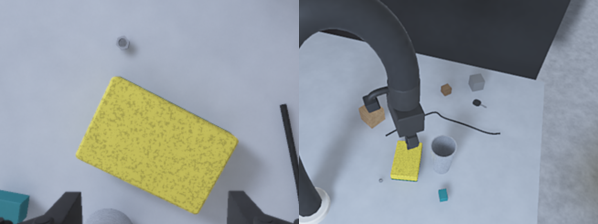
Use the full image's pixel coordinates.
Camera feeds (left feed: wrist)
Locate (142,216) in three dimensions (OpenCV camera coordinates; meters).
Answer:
(-0.006, 0.092, 0.276)

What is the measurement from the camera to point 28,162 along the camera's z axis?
27.2cm

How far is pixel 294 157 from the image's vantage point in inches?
10.23

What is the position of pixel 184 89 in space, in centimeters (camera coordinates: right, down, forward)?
(2.9, -1.9, 26.1)

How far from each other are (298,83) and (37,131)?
219mm

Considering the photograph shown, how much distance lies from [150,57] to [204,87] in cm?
5.0

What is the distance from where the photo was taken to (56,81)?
0.864 ft

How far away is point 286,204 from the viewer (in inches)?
10.66

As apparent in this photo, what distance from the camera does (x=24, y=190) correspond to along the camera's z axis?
10.86 inches

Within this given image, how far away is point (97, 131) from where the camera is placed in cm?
24.2

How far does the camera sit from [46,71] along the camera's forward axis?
0.262 m

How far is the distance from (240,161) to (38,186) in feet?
0.570

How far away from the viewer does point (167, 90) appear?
0.262 m

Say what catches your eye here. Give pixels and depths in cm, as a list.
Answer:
- nut (118, 44): 25.3 cm
- sponge (155, 145): 24.2 cm
- block (8, 206): 25.8 cm

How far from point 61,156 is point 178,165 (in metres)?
0.101
